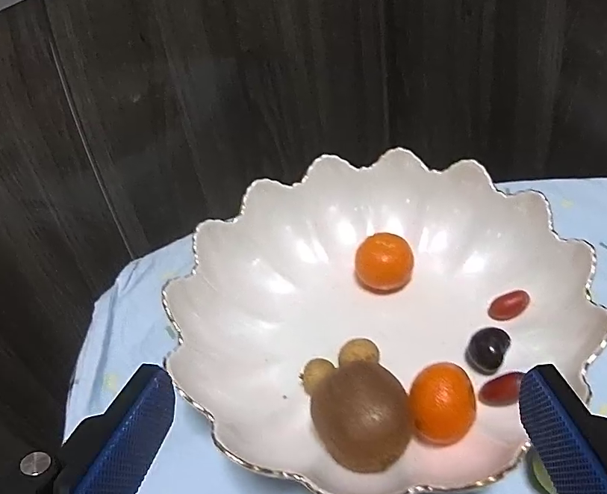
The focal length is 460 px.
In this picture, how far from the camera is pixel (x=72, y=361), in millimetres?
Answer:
495
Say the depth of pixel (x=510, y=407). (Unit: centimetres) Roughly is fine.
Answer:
25
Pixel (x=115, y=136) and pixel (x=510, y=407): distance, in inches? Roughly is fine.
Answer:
16
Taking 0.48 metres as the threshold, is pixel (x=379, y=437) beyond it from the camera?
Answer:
Nope
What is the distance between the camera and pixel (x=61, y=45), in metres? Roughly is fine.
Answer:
0.35
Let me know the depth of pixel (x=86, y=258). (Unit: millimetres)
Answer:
459
